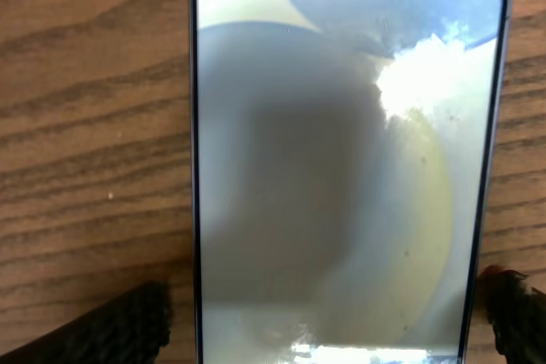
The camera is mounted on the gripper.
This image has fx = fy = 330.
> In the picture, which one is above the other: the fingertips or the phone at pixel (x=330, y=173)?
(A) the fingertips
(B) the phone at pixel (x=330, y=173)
(B) the phone at pixel (x=330, y=173)
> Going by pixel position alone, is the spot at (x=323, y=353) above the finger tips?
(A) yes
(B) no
(B) no
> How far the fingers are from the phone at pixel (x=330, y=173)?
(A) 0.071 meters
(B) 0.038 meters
(B) 0.038 meters
